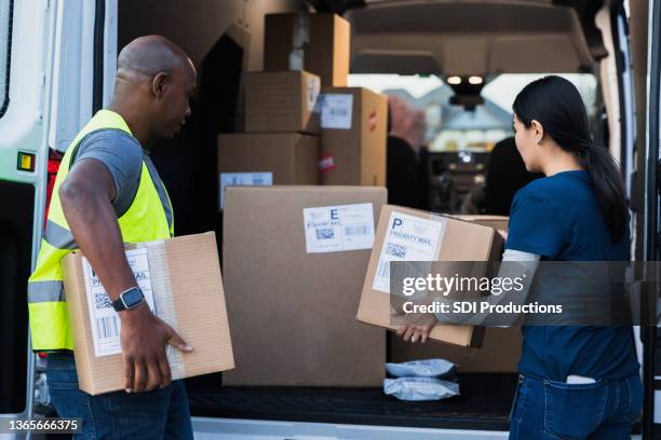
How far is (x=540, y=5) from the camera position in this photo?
5.21 m

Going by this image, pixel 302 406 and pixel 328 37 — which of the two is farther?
pixel 328 37

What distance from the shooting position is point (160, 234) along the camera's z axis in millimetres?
2074

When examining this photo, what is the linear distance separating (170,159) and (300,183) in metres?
0.61

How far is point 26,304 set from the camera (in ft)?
8.10

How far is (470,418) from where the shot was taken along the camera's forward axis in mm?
2682

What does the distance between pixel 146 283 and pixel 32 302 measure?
0.27 metres

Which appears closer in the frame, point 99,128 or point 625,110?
point 99,128

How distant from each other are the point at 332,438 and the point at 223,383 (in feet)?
2.10

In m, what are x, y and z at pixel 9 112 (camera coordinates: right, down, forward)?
(-0.85, -0.28, 2.47)

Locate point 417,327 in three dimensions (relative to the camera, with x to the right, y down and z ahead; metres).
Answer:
(0.23, 0.28, 2.46)

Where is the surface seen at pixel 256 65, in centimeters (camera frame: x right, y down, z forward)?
(-36, -75, 453)

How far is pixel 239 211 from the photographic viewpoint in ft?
10.6

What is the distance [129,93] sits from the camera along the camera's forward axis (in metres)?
2.08

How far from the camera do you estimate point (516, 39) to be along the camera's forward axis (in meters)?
5.66

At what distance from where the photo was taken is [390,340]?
352 cm

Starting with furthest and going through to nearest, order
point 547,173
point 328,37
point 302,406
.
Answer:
point 328,37
point 302,406
point 547,173

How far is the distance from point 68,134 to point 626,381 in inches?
61.7

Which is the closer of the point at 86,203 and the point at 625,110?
the point at 86,203

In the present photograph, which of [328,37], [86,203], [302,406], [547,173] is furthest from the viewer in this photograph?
[328,37]

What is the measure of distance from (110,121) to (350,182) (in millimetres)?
2286

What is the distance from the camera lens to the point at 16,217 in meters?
2.44

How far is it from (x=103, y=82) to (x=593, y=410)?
156 centimetres
